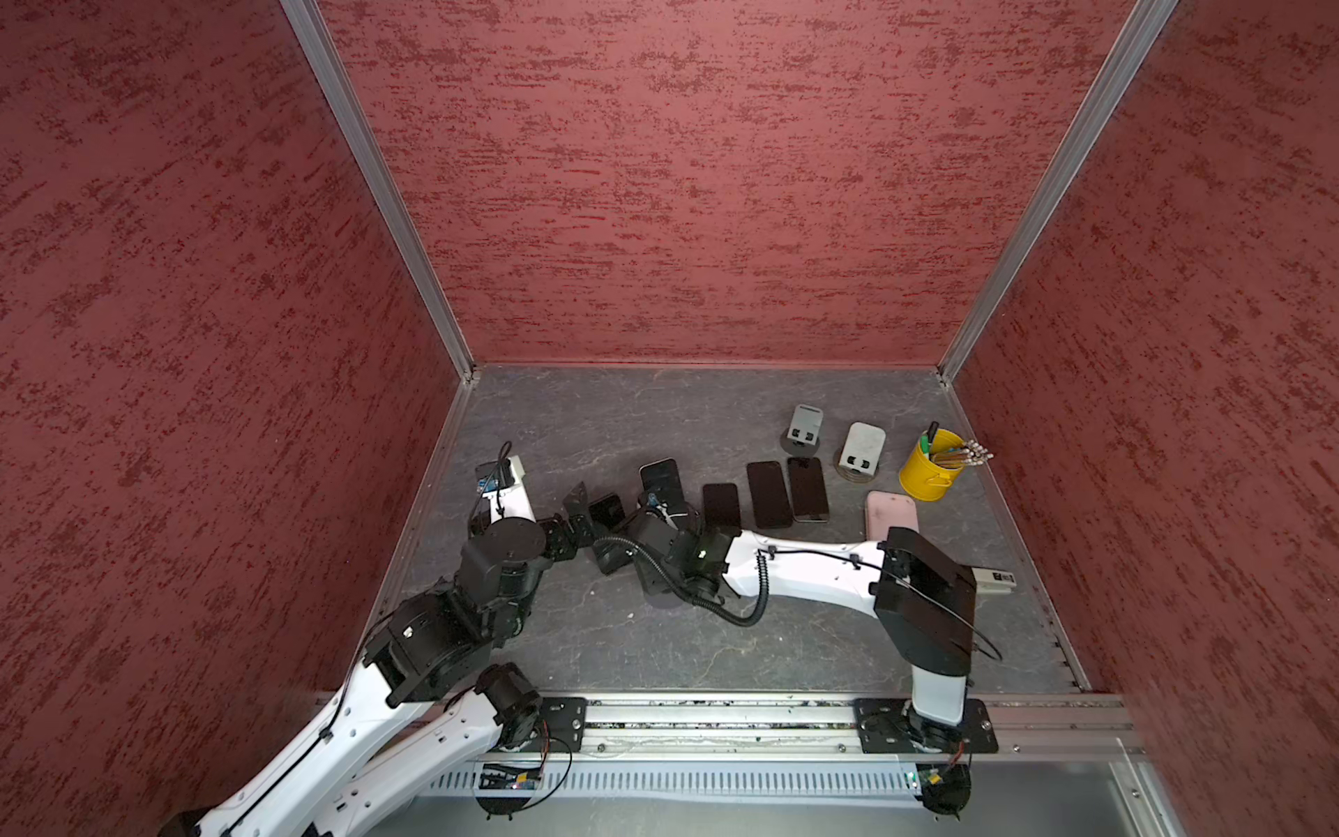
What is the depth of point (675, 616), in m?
0.861
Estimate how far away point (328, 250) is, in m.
0.793
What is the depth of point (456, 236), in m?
0.999
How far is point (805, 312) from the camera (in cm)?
112.9
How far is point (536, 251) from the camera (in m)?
1.022
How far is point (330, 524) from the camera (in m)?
0.796
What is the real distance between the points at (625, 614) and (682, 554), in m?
0.279
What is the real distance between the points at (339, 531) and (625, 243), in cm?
71.6
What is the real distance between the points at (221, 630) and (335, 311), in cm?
47.0
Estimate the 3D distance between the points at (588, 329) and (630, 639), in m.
0.676
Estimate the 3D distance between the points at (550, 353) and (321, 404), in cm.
53.2
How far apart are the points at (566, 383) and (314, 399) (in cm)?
52.2
